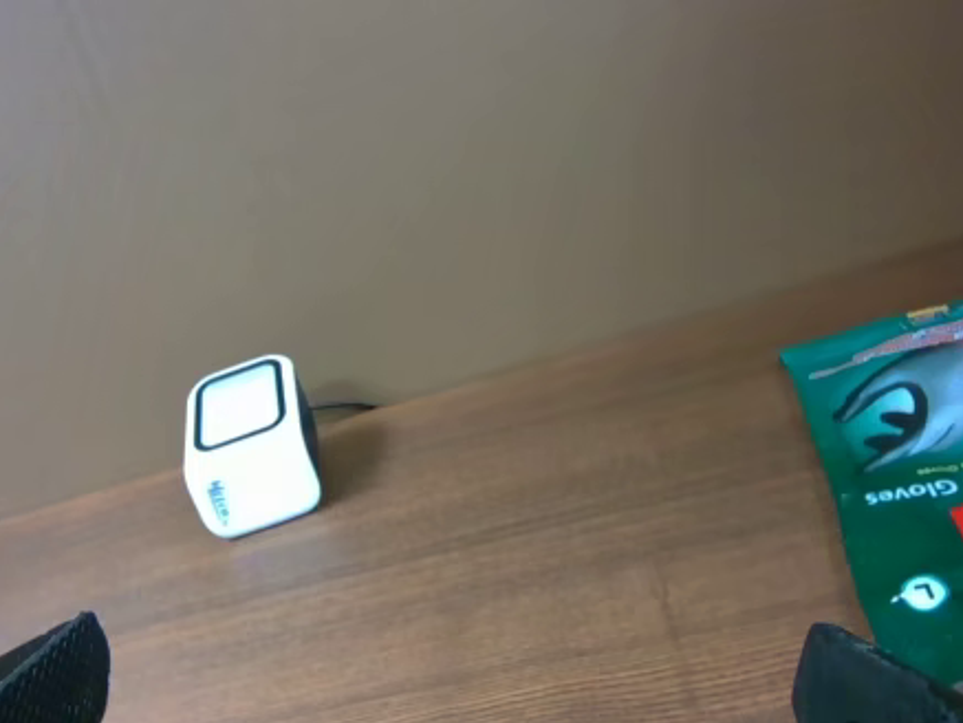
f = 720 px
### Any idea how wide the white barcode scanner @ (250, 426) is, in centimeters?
9.6 centimeters

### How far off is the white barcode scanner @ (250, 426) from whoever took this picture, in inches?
20.6 inches

